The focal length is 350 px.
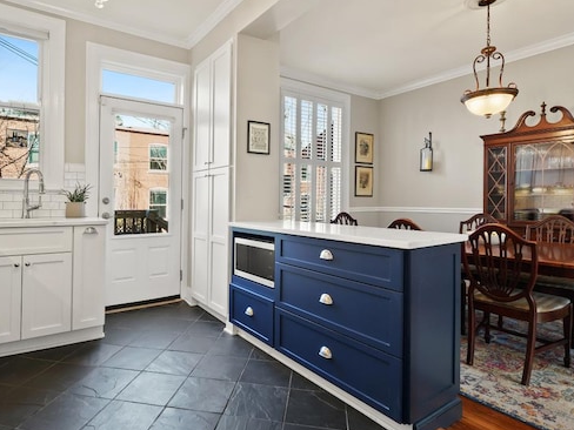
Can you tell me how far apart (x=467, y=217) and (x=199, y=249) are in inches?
138

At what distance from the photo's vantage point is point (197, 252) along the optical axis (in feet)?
11.5

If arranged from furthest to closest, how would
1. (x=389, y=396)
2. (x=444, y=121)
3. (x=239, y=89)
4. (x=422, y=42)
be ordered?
(x=444, y=121), (x=422, y=42), (x=239, y=89), (x=389, y=396)

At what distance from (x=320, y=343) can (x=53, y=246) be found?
1.99m

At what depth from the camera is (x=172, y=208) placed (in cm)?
370

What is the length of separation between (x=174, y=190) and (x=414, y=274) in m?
2.75

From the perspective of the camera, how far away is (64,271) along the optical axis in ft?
8.17

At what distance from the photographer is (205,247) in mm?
3355

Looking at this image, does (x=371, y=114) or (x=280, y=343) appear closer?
(x=280, y=343)

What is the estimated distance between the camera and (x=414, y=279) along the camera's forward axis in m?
1.67

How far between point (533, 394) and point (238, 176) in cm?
236

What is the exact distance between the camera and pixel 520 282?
10.1ft

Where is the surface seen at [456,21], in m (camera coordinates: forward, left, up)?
(3.54, -1.62, 1.86)

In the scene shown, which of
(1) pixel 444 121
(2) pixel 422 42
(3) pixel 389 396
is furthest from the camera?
(1) pixel 444 121

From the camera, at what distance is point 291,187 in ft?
16.1

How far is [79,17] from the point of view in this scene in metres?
3.06

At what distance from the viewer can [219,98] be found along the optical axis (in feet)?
10.3

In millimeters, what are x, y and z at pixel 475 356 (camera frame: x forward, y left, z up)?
(2664, -1311, -993)

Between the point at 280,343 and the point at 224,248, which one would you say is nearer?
the point at 280,343

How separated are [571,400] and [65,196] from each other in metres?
3.88

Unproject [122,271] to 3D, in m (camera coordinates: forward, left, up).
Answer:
(3.40, 1.64, -0.57)

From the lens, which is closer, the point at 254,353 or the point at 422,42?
the point at 254,353

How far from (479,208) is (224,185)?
340 centimetres
